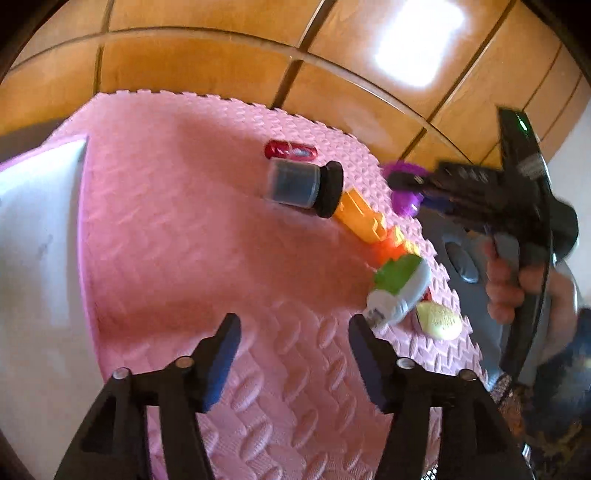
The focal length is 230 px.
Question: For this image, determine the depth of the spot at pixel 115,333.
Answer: The camera is 97 mm from the spot at pixel 115,333.

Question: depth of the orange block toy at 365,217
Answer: Close to 226 mm.

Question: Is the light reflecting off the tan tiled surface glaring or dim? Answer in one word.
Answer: Glaring

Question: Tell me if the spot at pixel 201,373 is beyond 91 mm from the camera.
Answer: No.

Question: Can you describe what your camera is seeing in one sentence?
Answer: Small colourful objects lie on a pink textured mat beside a white bin, with black gripper jaws in the foreground and a person's hand holding a black device on the right.

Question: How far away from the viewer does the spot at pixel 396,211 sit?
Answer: Roughly 194 mm.

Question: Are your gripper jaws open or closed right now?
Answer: Open

